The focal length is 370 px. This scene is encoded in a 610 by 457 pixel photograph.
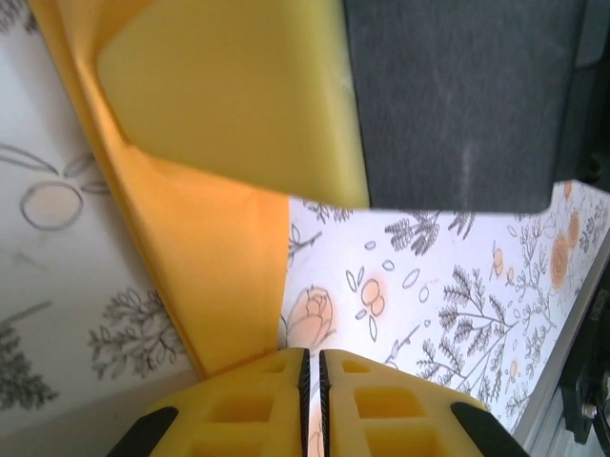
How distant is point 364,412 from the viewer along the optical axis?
0.07m

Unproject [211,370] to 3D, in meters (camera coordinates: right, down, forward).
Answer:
(-0.021, 0.031, 0.080)

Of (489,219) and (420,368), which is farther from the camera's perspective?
(489,219)

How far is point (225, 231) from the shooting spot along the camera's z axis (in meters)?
0.08

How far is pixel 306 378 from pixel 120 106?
2.37 inches

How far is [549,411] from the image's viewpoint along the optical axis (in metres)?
0.26

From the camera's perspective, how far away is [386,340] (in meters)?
0.12

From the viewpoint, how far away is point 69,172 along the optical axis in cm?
6.3

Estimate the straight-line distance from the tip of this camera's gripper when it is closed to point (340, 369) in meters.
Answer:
0.02

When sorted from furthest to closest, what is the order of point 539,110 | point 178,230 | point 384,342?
point 384,342
point 178,230
point 539,110

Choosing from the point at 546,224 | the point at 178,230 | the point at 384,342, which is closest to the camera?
the point at 178,230

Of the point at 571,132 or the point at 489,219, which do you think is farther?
the point at 489,219

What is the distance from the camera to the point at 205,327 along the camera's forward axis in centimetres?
7.7

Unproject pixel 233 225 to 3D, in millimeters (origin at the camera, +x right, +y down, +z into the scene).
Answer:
(-16, -1, 78)

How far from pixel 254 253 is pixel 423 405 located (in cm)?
4.4

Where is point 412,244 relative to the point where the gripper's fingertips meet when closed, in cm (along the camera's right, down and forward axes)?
(3.5, -2.9, 3.9)

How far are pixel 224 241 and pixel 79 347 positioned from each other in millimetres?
32

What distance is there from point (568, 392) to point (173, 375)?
0.31 meters

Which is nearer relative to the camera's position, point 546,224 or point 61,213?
point 61,213

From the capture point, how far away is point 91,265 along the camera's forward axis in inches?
2.58

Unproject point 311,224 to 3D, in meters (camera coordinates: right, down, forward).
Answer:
(0.001, -0.001, 0.100)

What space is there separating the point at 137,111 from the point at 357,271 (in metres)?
0.08

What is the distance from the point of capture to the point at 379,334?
122mm

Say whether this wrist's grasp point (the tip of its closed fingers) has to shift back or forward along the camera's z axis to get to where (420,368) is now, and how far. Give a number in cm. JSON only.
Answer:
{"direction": "forward", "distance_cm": 4.7}

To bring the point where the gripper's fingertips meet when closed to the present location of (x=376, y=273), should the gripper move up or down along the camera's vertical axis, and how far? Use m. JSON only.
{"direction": "up", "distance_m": 0.020}

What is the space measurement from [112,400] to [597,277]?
0.41 metres

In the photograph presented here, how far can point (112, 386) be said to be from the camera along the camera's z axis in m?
0.07
